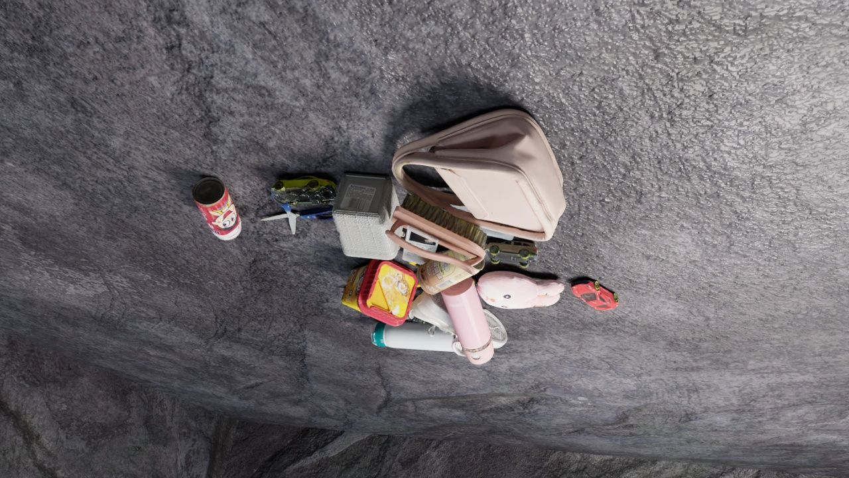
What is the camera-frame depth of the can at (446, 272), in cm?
106.9
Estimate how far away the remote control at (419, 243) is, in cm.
106.2
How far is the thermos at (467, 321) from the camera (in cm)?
119.0
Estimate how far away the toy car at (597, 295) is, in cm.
113.5
